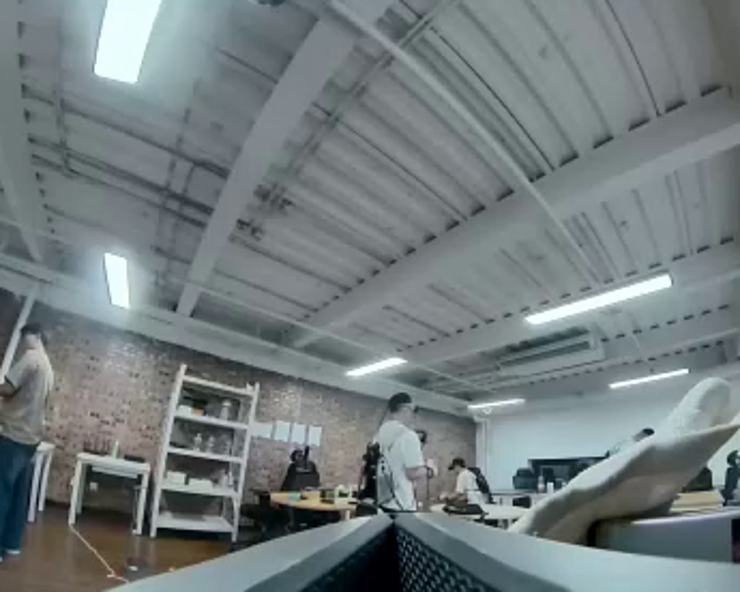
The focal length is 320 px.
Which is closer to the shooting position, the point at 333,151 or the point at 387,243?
the point at 333,151

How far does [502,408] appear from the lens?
5.944 meters

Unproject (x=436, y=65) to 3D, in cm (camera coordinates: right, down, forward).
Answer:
(33.6, -125.8, 158.8)

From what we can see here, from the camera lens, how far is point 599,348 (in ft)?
12.648

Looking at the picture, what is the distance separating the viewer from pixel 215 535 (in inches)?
125.11

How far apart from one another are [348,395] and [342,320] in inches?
90.57

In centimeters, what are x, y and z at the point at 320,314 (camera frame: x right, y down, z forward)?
(-63.9, 22.8, 417.8)

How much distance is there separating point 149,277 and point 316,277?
223.0cm

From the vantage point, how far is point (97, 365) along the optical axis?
3.396 meters

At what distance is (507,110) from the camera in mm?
1739

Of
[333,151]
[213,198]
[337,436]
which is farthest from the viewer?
[337,436]

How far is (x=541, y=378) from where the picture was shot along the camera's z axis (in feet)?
17.515

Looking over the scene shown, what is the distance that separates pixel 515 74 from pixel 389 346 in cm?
426.2

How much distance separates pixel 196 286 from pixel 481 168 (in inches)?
109.36

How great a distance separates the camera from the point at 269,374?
4.835 m

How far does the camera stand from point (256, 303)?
4334 millimetres

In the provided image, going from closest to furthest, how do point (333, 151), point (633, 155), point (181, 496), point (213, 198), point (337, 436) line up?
1. point (633, 155)
2. point (333, 151)
3. point (213, 198)
4. point (181, 496)
5. point (337, 436)

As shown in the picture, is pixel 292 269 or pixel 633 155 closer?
pixel 633 155

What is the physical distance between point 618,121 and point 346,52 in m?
1.630

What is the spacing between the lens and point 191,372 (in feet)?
13.535

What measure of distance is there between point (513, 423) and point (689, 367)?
11.137 feet

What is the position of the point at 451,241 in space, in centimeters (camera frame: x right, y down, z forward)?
(65.7, -45.6, 260.6)

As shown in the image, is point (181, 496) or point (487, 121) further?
point (181, 496)
